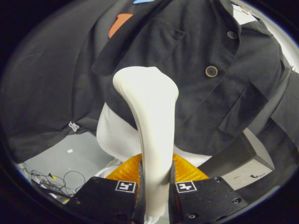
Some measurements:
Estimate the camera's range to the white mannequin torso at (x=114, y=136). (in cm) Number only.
23.7
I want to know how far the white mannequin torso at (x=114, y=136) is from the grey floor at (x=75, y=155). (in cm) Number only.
91.7
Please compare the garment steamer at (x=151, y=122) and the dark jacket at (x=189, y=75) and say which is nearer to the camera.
garment steamer
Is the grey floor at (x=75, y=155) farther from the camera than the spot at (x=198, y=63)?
yes
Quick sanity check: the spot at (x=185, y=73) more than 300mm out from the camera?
no
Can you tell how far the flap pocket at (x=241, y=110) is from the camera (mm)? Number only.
167
